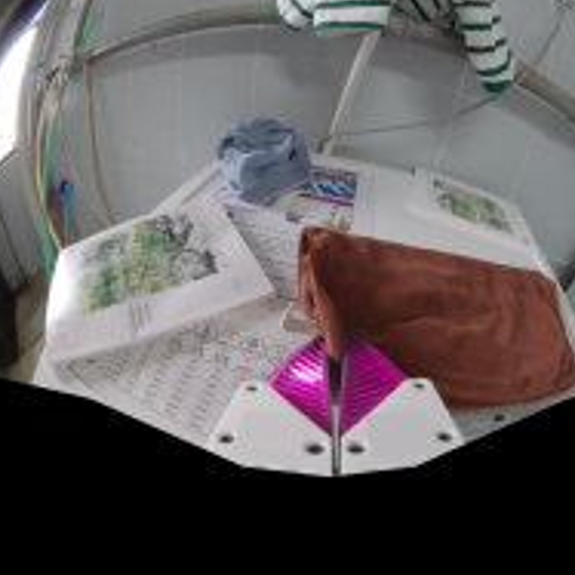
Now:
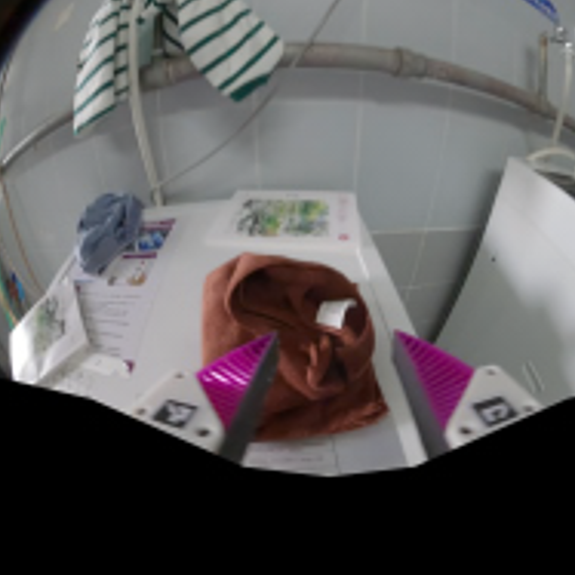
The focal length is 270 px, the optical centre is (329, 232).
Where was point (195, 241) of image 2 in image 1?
[395, 203]
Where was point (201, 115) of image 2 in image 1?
[406, 82]
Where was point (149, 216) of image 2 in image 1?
[318, 161]
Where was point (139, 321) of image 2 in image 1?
hidden
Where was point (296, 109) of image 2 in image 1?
[491, 114]
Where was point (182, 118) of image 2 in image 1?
[385, 77]
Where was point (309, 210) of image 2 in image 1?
[491, 208]
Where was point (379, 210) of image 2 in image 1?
hidden
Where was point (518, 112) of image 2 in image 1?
out of view
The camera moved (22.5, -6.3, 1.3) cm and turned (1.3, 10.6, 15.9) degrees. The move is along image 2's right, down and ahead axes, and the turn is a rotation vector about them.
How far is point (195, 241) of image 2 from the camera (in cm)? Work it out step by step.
Same point in image 1: (395, 203)
Lens distortion: too large to triangulate
Depth ≈ 39.3 cm
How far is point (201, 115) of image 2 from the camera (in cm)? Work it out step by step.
Same point in image 1: (406, 82)
Lens distortion: too large to triangulate
Depth ≈ 43.5 cm
